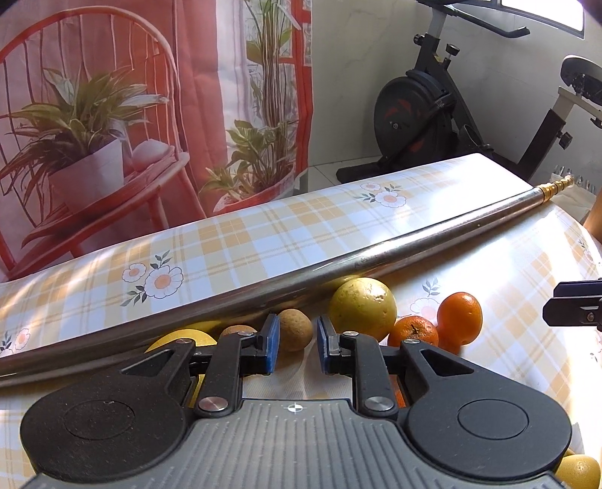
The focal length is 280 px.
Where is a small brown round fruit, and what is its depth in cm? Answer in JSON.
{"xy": [295, 326], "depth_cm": 17.9}
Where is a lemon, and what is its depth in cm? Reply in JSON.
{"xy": [362, 306], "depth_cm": 16.9}
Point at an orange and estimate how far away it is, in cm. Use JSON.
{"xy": [410, 326], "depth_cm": 16.7}
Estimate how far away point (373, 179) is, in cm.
36.9
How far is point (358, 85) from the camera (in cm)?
115.6
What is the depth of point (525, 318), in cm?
18.8
